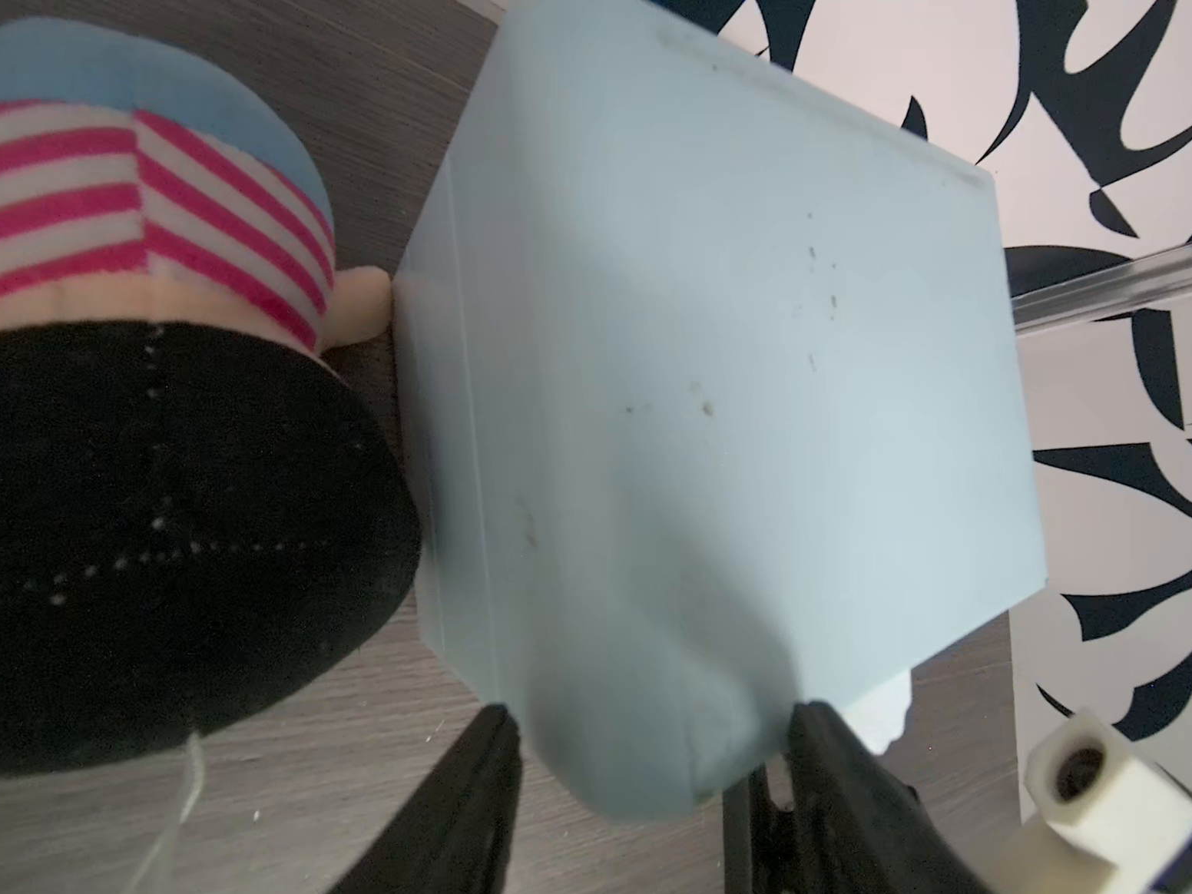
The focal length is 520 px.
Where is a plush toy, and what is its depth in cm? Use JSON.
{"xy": [157, 542], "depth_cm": 9.7}
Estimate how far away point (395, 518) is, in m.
0.138
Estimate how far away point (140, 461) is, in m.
0.098
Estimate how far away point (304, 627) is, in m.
0.116
